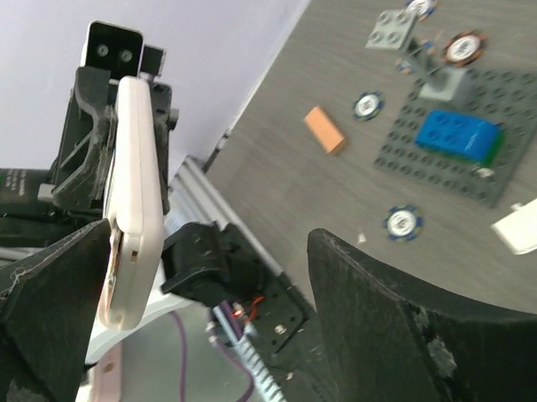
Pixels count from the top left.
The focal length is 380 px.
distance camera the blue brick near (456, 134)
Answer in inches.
The blue brick near (456, 134) sits 13.3 inches from the camera.

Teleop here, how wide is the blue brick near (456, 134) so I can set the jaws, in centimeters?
Side to side, the width of the blue brick near (456, 134) is about 3.6 centimeters.

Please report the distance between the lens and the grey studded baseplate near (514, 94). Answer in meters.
The grey studded baseplate near (514, 94) has a depth from the camera of 0.347 meters.

